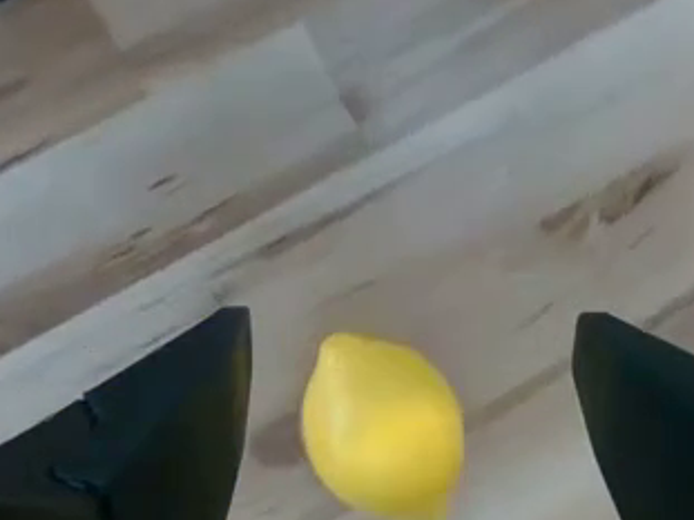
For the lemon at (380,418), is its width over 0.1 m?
No.

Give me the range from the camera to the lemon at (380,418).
7.4 in.

